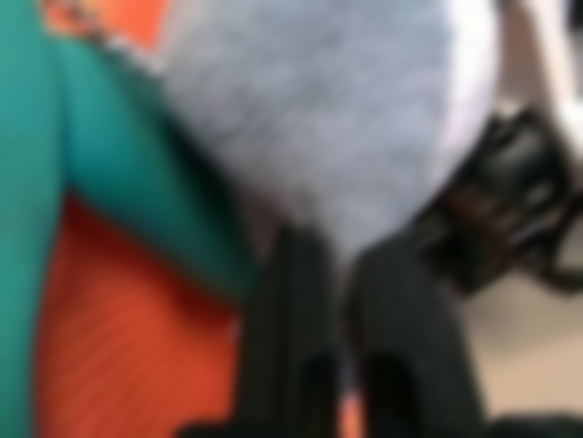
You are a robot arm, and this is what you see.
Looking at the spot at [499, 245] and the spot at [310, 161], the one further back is the spot at [499, 245].
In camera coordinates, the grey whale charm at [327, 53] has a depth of 8.8 centimetres.
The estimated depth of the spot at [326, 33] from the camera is 8.8 centimetres.
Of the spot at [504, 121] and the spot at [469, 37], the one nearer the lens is the spot at [469, 37].
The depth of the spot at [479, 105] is 9.6 centimetres.
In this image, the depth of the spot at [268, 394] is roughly 7.1 centimetres.
